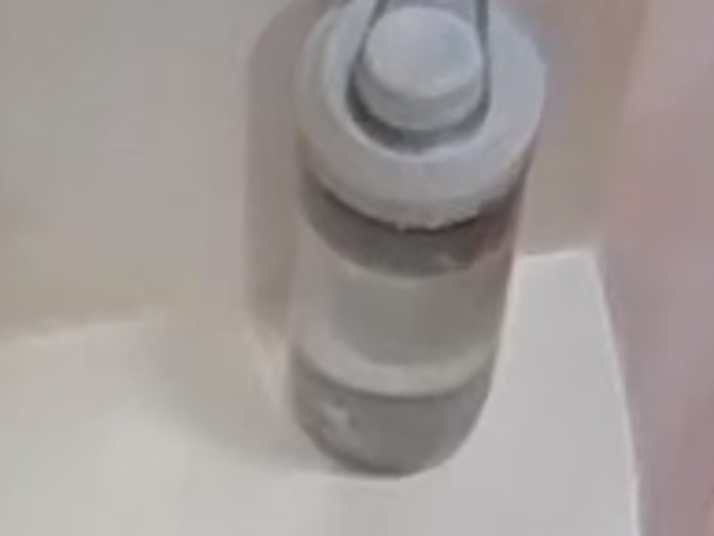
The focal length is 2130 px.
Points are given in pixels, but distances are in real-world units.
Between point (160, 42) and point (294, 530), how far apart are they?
0.568ft

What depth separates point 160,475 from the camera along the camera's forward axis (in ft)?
2.399

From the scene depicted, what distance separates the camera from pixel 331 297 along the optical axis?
0.723 metres

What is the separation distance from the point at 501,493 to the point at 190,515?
0.107 m

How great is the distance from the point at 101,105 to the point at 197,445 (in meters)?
0.123

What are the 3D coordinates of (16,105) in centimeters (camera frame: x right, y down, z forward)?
(-11.0, -5.2, 68.8)

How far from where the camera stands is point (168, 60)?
0.697 metres

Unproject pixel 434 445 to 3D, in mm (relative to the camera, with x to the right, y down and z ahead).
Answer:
(27, 61, 728)

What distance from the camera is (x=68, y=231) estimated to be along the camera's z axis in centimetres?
73.5

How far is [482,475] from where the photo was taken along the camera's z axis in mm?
728

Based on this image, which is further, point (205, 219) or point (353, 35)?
point (205, 219)

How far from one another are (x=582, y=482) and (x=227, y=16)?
7.75 inches

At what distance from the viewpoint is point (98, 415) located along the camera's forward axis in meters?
0.735

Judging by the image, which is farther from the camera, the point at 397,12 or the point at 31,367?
the point at 31,367

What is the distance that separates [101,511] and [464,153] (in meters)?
0.210

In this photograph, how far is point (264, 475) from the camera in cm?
73.3

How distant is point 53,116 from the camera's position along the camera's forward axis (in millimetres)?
697

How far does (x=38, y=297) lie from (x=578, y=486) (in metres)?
0.201

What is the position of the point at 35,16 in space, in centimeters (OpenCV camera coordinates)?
(-10.0, -7.8, 66.2)

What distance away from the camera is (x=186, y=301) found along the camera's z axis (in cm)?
77.2
